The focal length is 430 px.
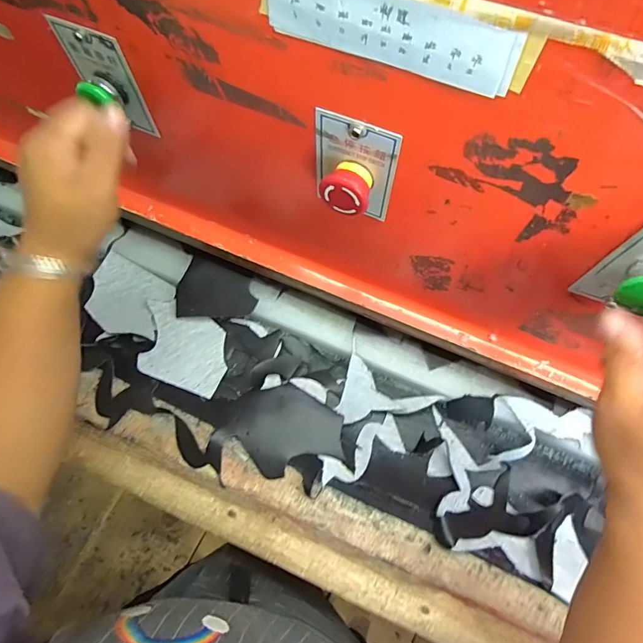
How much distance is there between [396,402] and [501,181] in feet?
0.946

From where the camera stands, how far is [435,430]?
506 mm

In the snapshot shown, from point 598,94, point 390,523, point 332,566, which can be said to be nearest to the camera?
point 598,94

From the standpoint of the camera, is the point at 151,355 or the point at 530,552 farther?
the point at 151,355

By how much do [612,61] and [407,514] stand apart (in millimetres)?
418

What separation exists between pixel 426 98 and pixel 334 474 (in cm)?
36.8

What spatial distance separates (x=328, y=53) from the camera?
0.244 metres

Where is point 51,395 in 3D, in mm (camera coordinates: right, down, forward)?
(-209, 58, 335)

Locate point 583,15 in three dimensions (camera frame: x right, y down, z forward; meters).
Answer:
(0.108, -0.127, 0.178)

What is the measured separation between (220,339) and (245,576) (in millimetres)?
286

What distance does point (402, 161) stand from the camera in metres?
0.291

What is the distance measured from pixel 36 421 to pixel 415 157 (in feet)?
1.112

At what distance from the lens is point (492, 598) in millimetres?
428

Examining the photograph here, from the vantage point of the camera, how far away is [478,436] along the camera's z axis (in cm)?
50.1

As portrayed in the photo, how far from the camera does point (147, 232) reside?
1.827 ft

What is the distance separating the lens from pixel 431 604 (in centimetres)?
40.0

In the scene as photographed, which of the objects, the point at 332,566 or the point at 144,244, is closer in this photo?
the point at 332,566

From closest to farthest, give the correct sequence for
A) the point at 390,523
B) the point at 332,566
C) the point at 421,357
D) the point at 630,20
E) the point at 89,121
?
the point at 630,20 → the point at 89,121 → the point at 332,566 → the point at 390,523 → the point at 421,357

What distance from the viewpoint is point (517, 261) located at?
0.333m

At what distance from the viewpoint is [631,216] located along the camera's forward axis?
0.252 metres

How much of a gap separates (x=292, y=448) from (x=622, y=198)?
1.216 ft

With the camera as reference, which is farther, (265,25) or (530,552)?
(530,552)

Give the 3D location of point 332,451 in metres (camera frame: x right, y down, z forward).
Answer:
(0.012, 0.144, 0.475)
